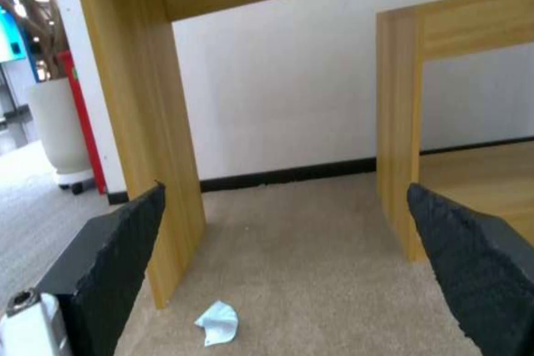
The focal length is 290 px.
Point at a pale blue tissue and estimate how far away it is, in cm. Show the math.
Pixel: (219, 324)
Edges: (210, 306), (226, 342)
Apparent size = √((226 - 210)² + (342 - 306)²) = 39 px
Actual size ≈ 9.8 cm
Distance = focal length · actual size / apparent size = 290 · 9.8 / 39 = 72.9 cm
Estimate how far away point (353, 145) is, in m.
1.264
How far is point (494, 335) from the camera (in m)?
0.082
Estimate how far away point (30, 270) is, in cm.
111.6
